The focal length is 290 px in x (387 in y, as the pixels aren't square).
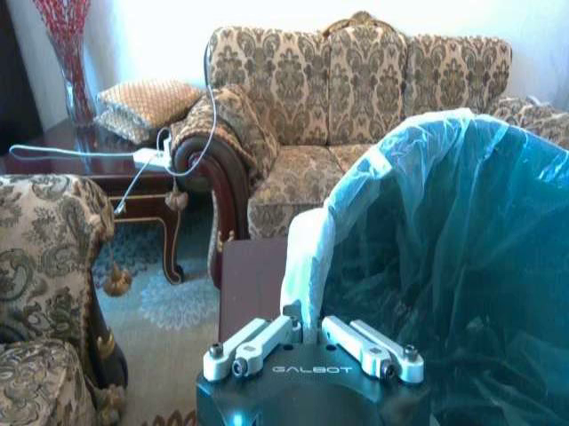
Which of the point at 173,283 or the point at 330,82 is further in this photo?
the point at 330,82

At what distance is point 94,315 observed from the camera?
85.5 cm

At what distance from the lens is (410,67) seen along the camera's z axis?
1847 mm

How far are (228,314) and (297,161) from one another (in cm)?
96.1

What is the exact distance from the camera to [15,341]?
72.0cm

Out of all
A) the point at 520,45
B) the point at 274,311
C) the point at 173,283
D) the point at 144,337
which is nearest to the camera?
the point at 274,311

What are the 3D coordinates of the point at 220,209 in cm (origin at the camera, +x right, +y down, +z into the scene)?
(-31.5, -2.5, 131.6)

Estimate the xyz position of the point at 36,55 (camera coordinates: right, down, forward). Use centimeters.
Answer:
(-161.1, -76.7, 182.0)

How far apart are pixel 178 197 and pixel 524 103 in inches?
82.56

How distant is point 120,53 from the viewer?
1.867 metres

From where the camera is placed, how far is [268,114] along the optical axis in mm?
1755

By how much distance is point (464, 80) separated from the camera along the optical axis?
1870 millimetres

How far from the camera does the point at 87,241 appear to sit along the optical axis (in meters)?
0.773

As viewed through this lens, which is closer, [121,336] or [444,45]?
[121,336]

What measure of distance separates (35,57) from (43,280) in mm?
1725

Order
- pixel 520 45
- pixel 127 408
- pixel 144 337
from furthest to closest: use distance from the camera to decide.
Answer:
pixel 520 45
pixel 144 337
pixel 127 408

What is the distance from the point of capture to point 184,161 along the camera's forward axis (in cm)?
123.1

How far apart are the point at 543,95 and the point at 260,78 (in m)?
2.261

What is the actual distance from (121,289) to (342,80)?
148.6 cm

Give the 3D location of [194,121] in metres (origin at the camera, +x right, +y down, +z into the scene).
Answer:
(-0.426, -0.318, 1.280)

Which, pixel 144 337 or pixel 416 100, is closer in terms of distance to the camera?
pixel 144 337

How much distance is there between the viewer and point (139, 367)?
3.799 feet

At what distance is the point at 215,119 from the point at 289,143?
1.979 feet
